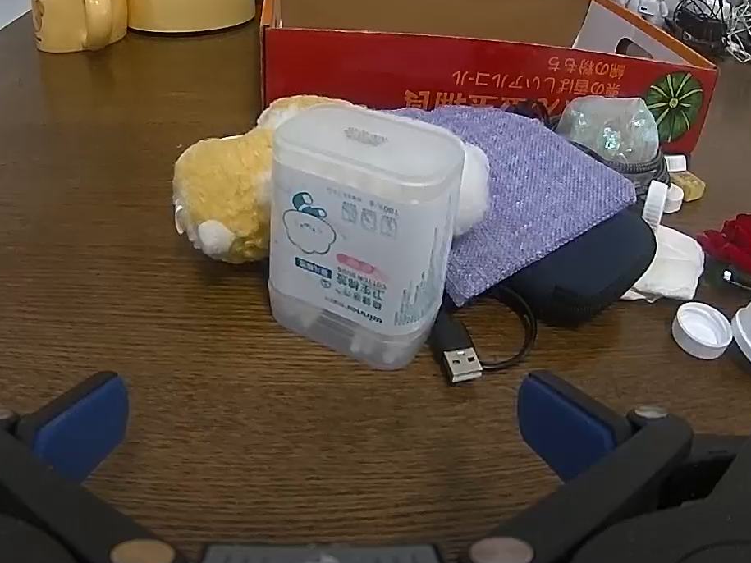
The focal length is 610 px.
Suppose the yellow mug were placed in the USB plug's spot. Would it appear smaller in the camera image than it does now?
[A] yes
[B] no

B

To make the centring error on the yellow mug worse, should the camera be rotated left or right?
[A] right
[B] left

A

If the gripper were directly over the USB plug but should be over the plush toy, which way should it shift to correct the error, right or left?
[A] left
[B] right

A

If the column index for the dark pouch were accidentally copied from the plush toy, would it be too small or too large, with columns numbered left to right?
[A] too large
[B] too small

B

Of two statements, 'the dark pouch is left of the centre' and 'the dark pouch is right of the centre', which is true, the first or the second?
[A] the first
[B] the second

B

Would the yellow mug need a longer hook than the USB plug to pull it in to the camera?
[A] yes
[B] no

A

